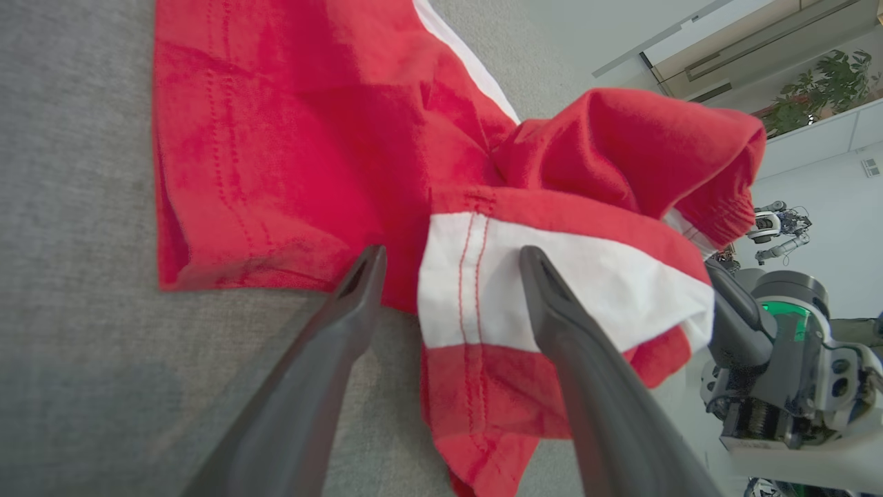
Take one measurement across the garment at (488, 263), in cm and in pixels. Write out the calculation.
Physical size ≈ 17.6 cm
Opposite edges: (155, 144), (706, 341)
Size in the image = √((706 - 155)² + (341 - 144)²) = 585 px
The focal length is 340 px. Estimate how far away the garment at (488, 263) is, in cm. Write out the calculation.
Distance = focal length · physical size / size in the image = 340 · 17.6 / 585 = 10.2 cm
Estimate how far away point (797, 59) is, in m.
2.694
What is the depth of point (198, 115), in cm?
8.8
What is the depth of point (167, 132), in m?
0.082
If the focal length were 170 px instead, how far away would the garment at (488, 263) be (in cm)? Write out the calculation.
Distance = focal length · physical size / size in the image = 170 · 17.6 / 585 = 5.1 cm
